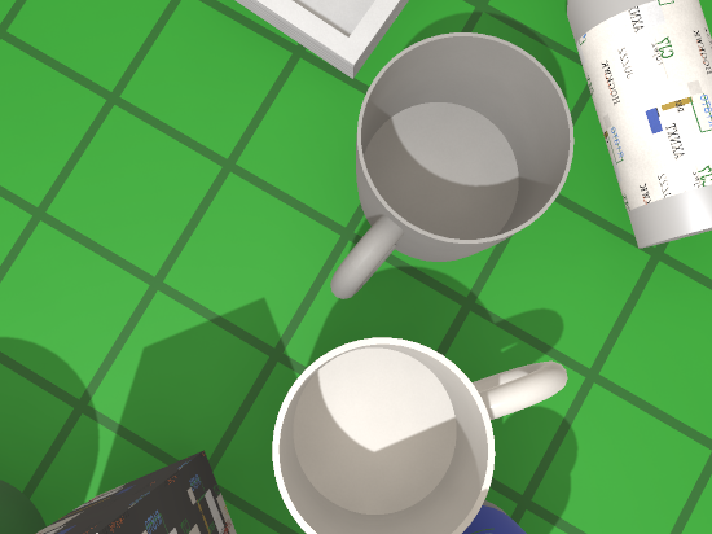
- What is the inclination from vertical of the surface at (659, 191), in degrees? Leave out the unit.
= 40
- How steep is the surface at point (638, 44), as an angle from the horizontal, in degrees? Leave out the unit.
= 29
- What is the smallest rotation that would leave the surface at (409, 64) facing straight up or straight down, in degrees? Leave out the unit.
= 89
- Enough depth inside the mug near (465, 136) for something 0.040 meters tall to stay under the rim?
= Yes
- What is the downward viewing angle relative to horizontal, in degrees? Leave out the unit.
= 84
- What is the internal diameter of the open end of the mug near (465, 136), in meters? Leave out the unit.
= 0.069
